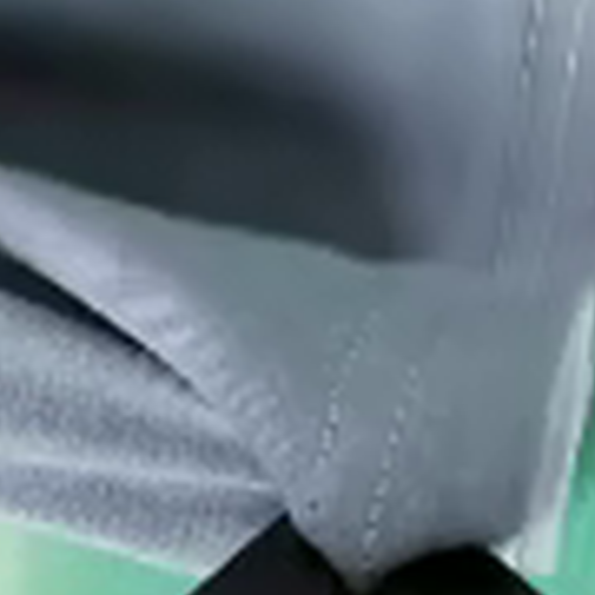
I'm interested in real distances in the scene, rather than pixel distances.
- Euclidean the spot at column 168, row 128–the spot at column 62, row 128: 0.5 inches
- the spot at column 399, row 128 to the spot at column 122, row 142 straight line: 1.4 inches
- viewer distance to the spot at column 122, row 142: 7.8 inches
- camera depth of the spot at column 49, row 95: 7.7 inches
